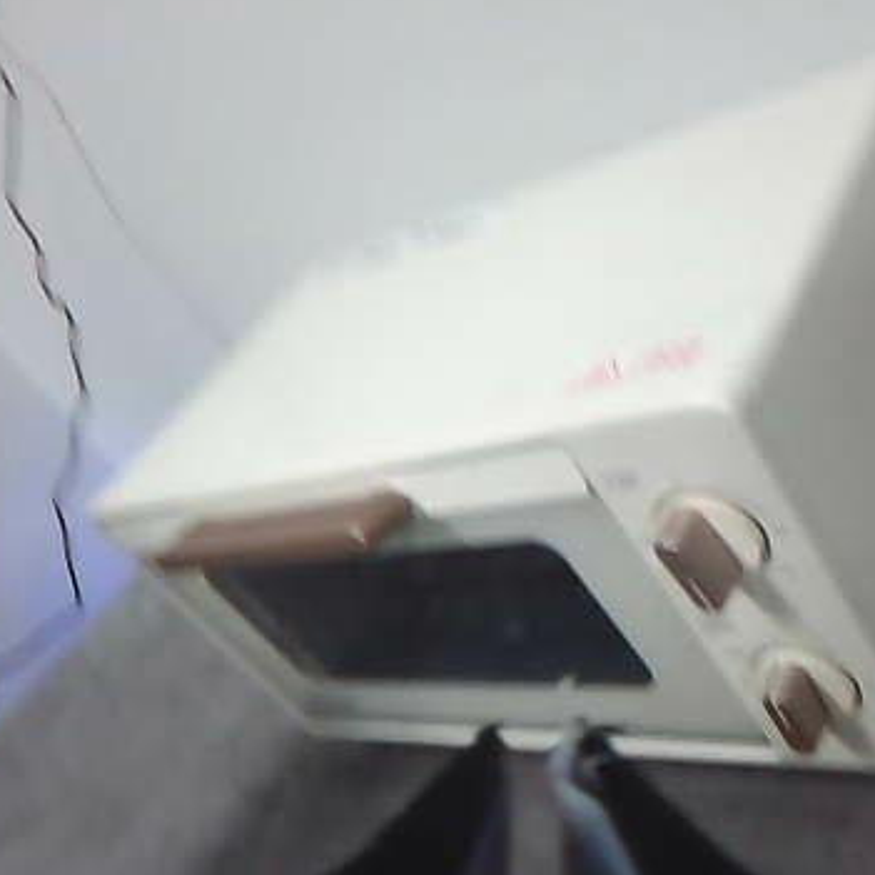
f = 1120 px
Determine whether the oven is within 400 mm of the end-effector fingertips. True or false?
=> True.
